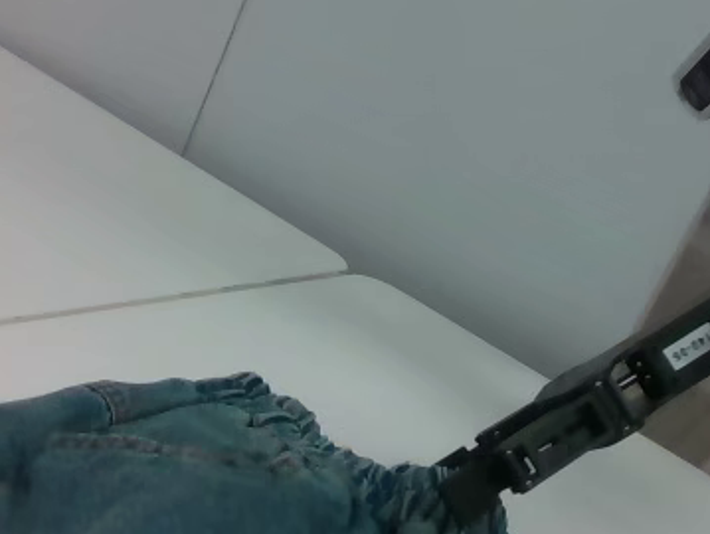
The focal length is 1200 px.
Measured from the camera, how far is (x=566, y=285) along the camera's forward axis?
2.744 ft

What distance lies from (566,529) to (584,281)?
0.876ft

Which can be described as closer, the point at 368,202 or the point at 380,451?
the point at 380,451

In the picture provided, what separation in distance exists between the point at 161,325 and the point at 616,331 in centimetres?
34.8

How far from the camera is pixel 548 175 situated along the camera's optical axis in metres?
0.835

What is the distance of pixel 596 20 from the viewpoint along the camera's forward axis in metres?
0.813

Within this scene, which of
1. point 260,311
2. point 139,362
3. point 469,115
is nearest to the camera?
point 139,362

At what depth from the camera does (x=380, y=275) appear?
0.891 metres

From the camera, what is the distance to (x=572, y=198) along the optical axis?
0.830 meters

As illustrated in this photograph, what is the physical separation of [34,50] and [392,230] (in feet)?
1.143

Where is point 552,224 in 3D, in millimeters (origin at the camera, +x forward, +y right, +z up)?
(836, 138, 30)

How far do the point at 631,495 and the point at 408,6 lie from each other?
385 mm

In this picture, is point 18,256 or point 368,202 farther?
point 368,202

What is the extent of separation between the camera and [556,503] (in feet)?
2.054

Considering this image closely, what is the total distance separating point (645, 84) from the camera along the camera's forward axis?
80.5 cm

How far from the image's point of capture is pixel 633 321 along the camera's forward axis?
823mm

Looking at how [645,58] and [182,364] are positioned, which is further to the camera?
[645,58]

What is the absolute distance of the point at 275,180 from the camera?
3.021 ft

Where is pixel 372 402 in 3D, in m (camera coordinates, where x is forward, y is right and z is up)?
(0.645, 0.010, -0.073)

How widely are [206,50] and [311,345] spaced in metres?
0.341

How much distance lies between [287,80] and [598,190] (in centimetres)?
25.0

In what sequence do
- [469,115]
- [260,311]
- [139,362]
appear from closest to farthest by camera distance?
1. [139,362]
2. [260,311]
3. [469,115]

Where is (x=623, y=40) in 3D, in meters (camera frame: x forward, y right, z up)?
(0.808, 0.181, 0.153)
